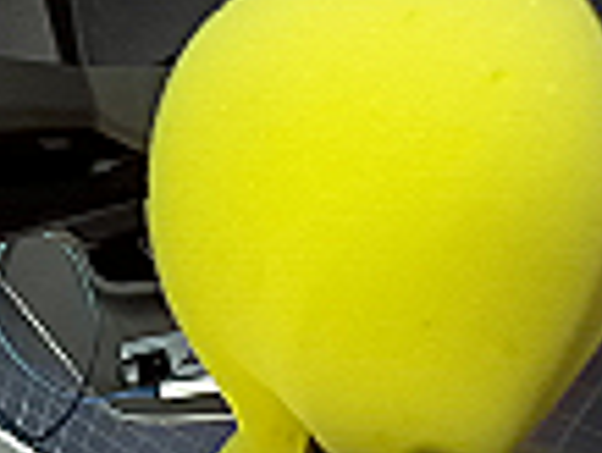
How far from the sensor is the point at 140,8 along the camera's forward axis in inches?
17.72

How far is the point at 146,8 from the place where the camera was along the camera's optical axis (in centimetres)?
44.7

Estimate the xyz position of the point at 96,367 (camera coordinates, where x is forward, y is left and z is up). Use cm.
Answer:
(46.6, 20.3, -14.0)

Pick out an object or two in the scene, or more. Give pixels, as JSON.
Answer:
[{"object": "sponge", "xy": [405, 201]}]

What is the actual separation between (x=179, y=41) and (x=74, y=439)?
0.86m

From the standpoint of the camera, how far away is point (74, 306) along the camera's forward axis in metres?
0.46

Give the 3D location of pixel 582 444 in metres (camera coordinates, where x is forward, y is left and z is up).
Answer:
(0.706, -0.401, -0.312)

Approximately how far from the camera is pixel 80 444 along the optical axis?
0.95m

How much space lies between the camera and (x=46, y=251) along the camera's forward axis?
46.5 centimetres

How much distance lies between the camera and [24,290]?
1.566ft

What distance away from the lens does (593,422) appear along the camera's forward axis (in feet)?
2.28

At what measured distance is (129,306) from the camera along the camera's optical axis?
0.44 m
